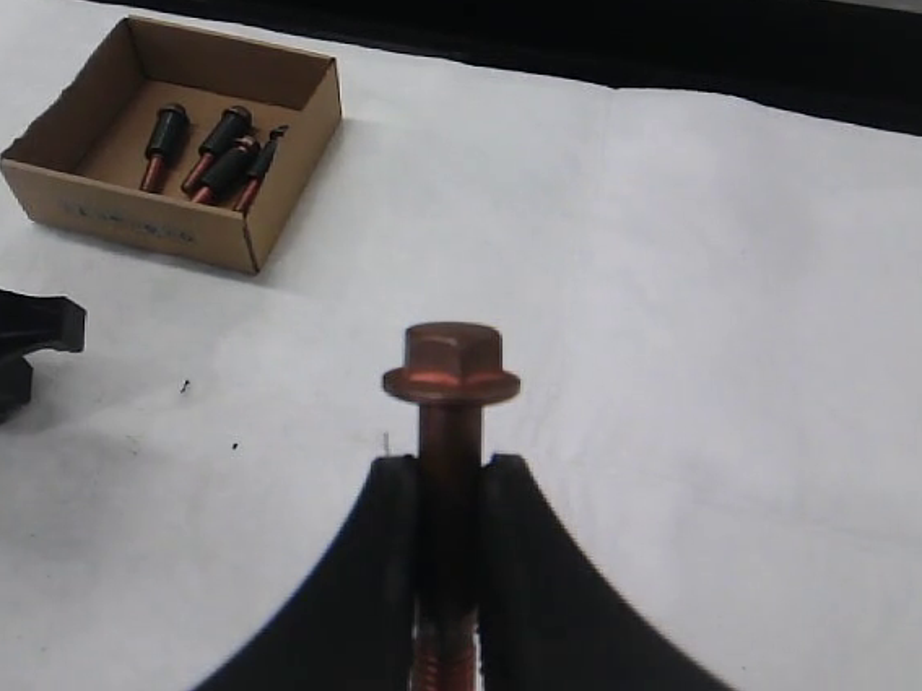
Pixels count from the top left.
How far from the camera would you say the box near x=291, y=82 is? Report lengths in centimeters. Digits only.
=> 54.8
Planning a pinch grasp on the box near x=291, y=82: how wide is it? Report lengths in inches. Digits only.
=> 6.4
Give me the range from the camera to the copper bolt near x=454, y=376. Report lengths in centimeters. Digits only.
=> 10.1
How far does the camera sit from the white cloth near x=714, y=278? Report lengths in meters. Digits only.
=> 0.482
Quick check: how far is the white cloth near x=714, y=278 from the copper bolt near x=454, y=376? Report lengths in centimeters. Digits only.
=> 41.4
